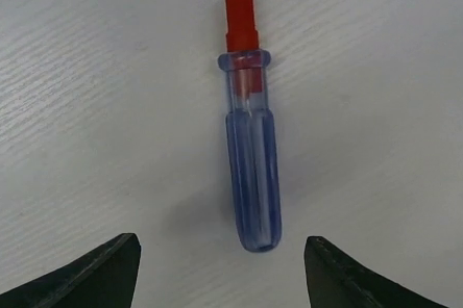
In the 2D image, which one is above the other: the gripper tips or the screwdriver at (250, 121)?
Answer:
the screwdriver at (250, 121)
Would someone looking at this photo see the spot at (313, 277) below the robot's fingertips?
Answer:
yes
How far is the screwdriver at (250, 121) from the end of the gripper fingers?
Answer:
roughly 4.6 centimeters
